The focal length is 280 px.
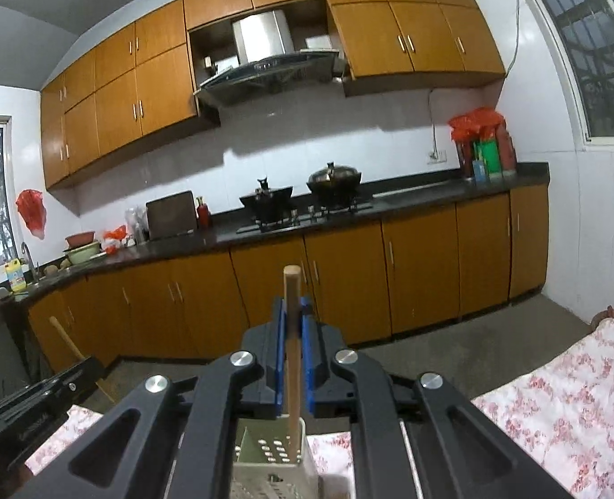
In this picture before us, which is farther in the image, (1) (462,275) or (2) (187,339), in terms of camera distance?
(2) (187,339)

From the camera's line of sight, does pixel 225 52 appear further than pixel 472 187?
Yes

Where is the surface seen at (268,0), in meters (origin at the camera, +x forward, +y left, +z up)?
(1.168, 0.211, 1.534)

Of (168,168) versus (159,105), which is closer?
(159,105)

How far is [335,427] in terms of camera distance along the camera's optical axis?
3.093 ft

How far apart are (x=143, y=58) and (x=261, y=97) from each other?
90.2 cm

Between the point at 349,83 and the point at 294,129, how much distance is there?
19.47 inches

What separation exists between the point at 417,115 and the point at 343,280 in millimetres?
1279

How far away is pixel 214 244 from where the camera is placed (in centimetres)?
135.5

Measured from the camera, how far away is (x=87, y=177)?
1758 mm

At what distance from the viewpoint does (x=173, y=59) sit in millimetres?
1268

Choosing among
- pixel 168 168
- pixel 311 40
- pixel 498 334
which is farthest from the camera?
pixel 168 168

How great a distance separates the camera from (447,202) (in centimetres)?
125.6

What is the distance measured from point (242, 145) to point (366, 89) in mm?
926

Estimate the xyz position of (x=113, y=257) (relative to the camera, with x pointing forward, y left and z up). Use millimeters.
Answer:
(1570, 1336, -71)

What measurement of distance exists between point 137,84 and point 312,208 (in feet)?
4.657

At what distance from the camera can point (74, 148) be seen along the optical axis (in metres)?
1.422

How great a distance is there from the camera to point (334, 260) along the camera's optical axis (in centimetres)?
134.7

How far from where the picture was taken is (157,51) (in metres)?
1.246

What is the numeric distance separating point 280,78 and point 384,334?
5.275 ft

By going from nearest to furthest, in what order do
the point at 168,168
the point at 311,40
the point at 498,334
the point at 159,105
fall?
the point at 498,334, the point at 159,105, the point at 311,40, the point at 168,168

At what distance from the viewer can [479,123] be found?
1452 millimetres

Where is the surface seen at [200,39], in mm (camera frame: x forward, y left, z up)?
(1358, 707, 1418)
